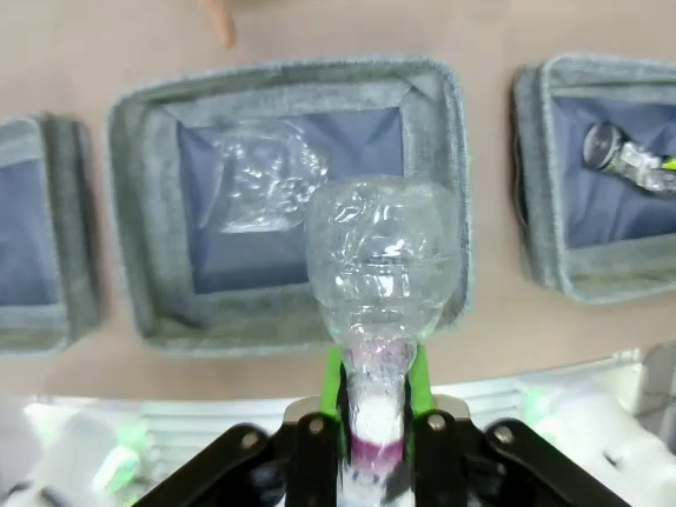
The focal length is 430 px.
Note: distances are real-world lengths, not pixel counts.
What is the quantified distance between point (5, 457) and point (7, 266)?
5.349 feet

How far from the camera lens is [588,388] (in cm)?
56.8

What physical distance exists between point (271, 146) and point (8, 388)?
1.530 feet

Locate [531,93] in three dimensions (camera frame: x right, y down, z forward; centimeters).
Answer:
(16.9, -14.2, 33.1)

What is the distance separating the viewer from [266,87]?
35.4cm

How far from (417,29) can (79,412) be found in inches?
28.26

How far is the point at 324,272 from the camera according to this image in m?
0.132

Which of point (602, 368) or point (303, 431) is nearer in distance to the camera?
point (303, 431)

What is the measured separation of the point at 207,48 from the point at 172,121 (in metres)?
0.080

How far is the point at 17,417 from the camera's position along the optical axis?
1239 mm

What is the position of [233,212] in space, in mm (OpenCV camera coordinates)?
(-96, -38, 386)

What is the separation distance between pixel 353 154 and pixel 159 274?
8.31 inches

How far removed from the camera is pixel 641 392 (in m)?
1.392

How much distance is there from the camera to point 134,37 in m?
0.358

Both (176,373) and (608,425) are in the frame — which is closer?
(176,373)

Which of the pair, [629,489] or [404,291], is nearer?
[404,291]

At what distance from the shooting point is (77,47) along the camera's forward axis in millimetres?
357

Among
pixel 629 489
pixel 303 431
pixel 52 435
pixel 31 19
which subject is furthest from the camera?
pixel 52 435

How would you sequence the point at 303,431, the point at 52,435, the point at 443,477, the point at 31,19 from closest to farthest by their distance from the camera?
the point at 443,477
the point at 303,431
the point at 31,19
the point at 52,435

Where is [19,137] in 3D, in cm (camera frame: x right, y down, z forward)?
(-33.9, -12.5, 35.2)

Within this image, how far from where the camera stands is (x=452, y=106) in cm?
31.4

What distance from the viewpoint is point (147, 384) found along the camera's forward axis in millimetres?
422

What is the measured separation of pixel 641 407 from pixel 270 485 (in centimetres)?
193.3
